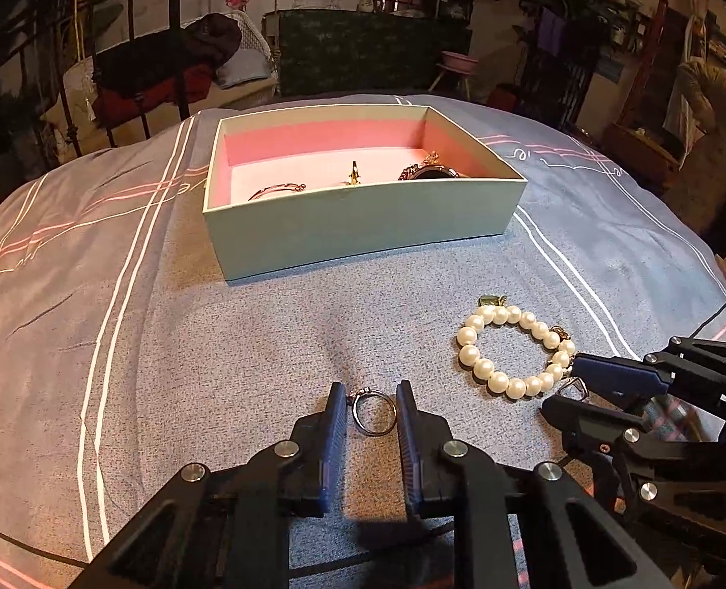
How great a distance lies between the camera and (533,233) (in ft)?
0.736

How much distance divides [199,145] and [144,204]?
0.373ft

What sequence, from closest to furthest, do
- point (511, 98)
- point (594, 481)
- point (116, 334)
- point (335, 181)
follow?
point (594, 481) < point (116, 334) < point (335, 181) < point (511, 98)

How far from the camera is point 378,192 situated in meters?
0.160

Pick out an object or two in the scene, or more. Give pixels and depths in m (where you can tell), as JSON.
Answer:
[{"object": "thin silver ring", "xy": [371, 413]}, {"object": "pale green box", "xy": [362, 223], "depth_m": 0.173}, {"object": "blue striped bedcover", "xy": [220, 355], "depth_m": 0.139}, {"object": "thin bangle", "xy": [276, 191]}]

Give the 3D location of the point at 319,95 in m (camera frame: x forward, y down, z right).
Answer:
(2.082, -1.565, -0.351)

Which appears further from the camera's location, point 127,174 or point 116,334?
point 127,174

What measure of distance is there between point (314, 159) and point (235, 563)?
29.1 cm

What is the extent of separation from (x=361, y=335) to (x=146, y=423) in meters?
0.115

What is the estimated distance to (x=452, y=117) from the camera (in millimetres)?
383

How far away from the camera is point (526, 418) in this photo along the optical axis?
12.3 cm

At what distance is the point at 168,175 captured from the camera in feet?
0.911

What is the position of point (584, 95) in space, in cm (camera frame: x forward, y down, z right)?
(170.9, -170.9, 181.5)

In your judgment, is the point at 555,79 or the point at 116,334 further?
the point at 555,79

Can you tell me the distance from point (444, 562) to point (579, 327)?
157 mm

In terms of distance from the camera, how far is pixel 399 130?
285mm

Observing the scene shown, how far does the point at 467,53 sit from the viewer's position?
235.6cm

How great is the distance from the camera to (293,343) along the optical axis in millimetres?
145
